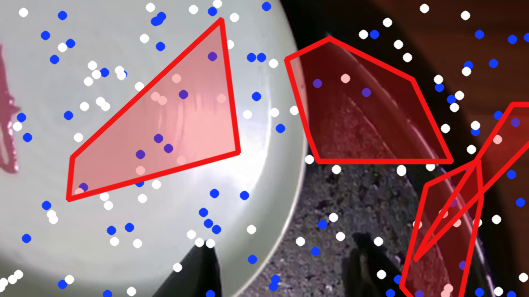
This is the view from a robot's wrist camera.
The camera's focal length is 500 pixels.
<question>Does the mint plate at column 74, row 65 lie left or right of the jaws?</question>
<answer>Left</answer>
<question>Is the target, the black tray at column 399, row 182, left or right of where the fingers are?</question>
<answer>Right</answer>
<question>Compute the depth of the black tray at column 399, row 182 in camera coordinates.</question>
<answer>18.5 cm</answer>
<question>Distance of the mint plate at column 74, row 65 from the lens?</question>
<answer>18.6 cm</answer>
